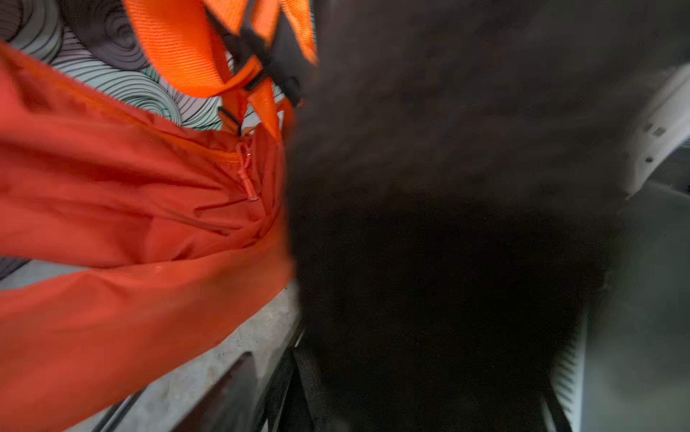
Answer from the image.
Guess how far the spot at (155, 200) is from the lens.

roughly 21.0 cm

So how far away from us is the spot at (182, 25) in this picture?

roughly 14.5 cm

Could you estimate how far the spot at (159, 151) is from the camera?

roughly 20.9 cm

Quick one: depth of the spot at (143, 239)?

roughly 20.2 cm

Now find how far the spot at (155, 200) is from the spot at (159, 151).

roughly 4.0 cm

the spot at (266, 21) vs the spot at (243, 349), which is further away

the spot at (243, 349)

